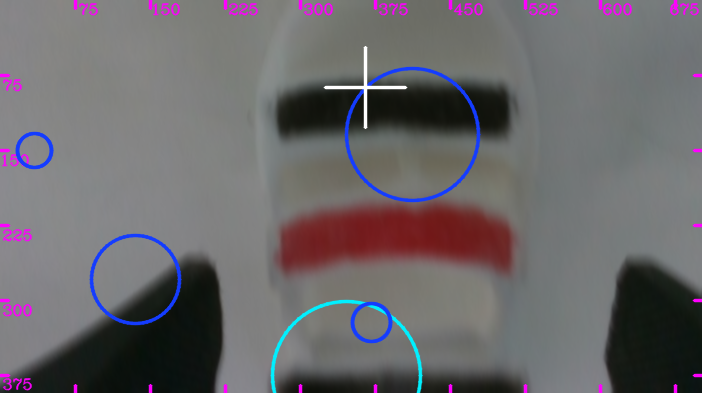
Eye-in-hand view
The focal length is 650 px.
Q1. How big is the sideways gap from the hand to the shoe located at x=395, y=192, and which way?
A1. Maybe 0.003 m left.

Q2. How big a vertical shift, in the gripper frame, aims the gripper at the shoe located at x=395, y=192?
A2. Around 0.027 m up, I think.

